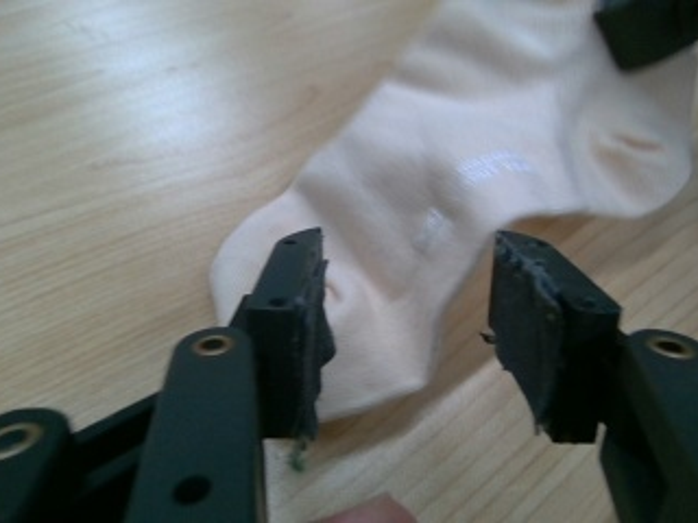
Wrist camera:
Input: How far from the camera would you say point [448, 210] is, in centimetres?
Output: About 13.5 centimetres from the camera.
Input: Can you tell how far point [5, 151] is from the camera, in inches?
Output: Maybe 7.0 inches.
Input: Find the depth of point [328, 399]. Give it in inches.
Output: The depth is 4.9 inches.
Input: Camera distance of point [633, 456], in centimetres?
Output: Maybe 6.5 centimetres.
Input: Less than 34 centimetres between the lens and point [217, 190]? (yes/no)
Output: Yes
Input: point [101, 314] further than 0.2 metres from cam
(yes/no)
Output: No
